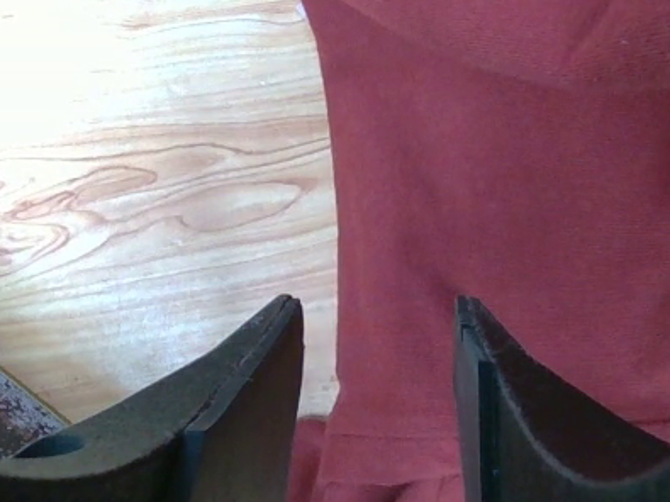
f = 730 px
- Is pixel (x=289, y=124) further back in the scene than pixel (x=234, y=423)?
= Yes.
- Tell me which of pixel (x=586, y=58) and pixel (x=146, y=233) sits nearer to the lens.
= pixel (x=586, y=58)
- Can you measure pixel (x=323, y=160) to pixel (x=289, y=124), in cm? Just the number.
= 1.7
